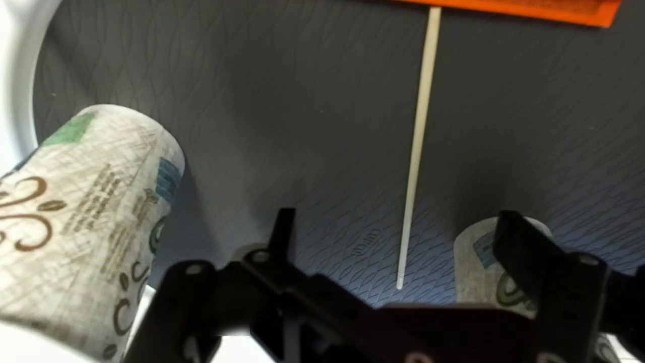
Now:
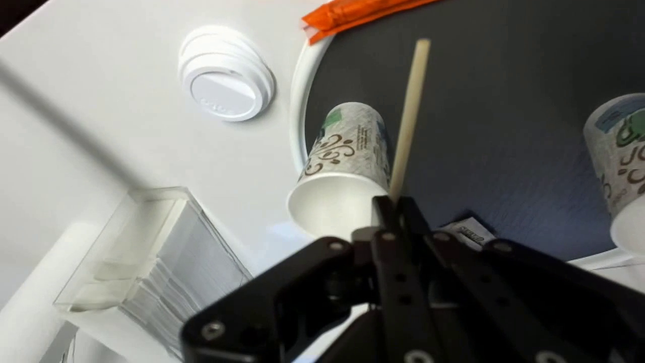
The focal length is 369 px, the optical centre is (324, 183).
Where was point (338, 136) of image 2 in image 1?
[42, 184]
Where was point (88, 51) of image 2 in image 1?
out of view
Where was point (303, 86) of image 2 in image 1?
[13, 50]
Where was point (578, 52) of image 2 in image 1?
[487, 151]
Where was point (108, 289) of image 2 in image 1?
out of view
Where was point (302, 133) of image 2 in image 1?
[31, 131]
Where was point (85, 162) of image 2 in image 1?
out of view
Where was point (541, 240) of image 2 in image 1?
hidden
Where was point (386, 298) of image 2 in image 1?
on the gripper
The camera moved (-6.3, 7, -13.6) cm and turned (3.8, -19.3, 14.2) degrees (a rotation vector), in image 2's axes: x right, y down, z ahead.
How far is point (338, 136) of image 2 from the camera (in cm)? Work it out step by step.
Same point in image 1: (42, 184)
Lens distortion: small
Without the rotation = (42, 184) rotated by (-3.8, 19.3, -14.2) degrees = (211, 251)
Parallax in x = 211 - 338 = -127 px
Pixels from centre = 211 - 324 = -113 px
Depth = (focal length * move right - pixels from centre * move ahead) / parallax = (369 * (-6.3) - (-113) * (-13.6)) / (-127) = (-2324.7 - 1536.8) / (-127) = -3861.5 / (-127) = 30.4 cm
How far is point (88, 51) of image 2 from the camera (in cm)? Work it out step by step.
Same point in image 1: out of view, so can't triangulate
Depth by eye: about 37.1 cm
